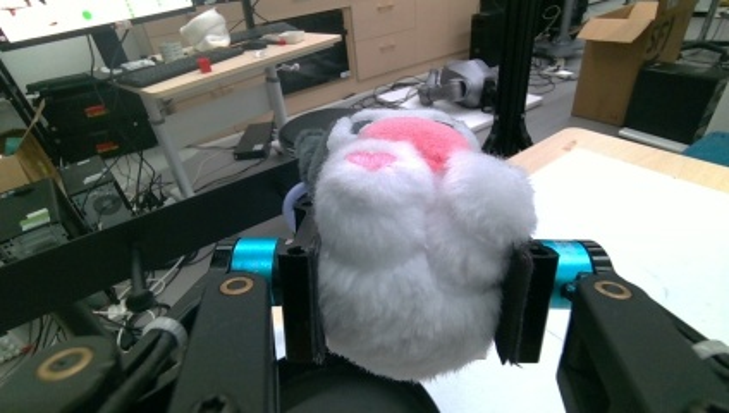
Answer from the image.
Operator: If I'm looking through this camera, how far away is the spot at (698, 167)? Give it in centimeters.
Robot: approximately 50.7 cm
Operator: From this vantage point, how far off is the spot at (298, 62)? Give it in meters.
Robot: approximately 2.583 m
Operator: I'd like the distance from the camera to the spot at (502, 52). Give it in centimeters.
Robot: approximately 128.1 cm
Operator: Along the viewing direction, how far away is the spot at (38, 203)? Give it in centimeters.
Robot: approximately 118.5 cm
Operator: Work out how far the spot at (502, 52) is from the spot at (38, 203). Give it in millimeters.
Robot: approximately 1611 mm
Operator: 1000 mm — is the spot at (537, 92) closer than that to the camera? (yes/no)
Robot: no
